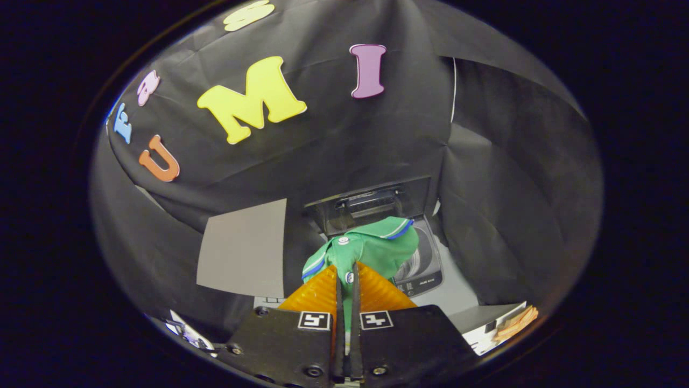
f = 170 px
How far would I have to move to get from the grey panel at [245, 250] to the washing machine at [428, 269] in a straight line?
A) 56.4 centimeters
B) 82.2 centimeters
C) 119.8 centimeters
A
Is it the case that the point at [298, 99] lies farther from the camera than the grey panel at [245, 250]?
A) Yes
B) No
A
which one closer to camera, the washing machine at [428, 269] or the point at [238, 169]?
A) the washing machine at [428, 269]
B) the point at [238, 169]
A
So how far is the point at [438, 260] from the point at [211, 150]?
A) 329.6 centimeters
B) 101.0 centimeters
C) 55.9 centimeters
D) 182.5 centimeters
B
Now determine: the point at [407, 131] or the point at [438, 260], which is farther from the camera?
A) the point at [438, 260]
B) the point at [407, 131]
B
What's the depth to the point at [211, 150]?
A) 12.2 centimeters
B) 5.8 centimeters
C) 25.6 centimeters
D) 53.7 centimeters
D
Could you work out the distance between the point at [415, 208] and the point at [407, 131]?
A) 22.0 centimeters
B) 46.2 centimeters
B
